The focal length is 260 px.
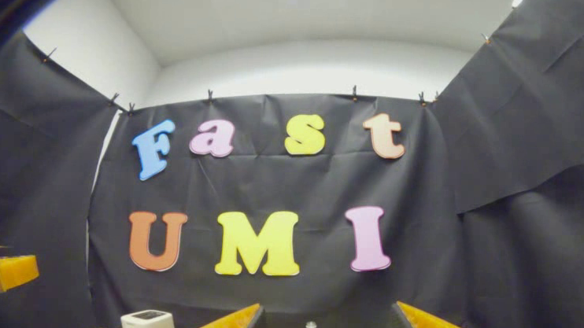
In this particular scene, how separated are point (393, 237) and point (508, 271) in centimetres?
50.8

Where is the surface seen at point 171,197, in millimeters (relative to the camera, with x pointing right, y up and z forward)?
(-555, -150, 1064)

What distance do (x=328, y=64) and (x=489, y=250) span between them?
2033 mm

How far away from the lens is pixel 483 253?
69.4 centimetres

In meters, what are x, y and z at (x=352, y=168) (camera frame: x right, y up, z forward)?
(0.267, -0.020, 1.106)

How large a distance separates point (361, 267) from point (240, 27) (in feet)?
8.760

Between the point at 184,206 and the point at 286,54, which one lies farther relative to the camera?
the point at 286,54

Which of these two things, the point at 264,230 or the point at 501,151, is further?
the point at 264,230

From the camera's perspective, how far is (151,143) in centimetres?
117.3

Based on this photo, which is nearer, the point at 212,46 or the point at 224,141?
the point at 224,141

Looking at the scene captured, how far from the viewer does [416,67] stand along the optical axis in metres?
2.042

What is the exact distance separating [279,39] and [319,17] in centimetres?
50.1

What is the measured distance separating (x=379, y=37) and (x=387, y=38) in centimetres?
8.9

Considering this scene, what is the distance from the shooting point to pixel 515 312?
426 millimetres

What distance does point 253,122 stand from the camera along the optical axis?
1.250 metres

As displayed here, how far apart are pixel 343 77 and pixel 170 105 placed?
1371 millimetres

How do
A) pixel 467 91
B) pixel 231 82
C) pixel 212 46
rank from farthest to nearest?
1. pixel 212 46
2. pixel 231 82
3. pixel 467 91

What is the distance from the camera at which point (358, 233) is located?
0.967 metres

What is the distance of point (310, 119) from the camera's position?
4.135 feet

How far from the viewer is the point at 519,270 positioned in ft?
1.609

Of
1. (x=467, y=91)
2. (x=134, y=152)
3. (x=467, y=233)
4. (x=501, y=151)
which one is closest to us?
(x=501, y=151)

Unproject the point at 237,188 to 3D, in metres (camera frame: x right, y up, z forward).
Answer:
(-0.243, -0.116, 1.101)

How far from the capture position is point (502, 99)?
704 millimetres
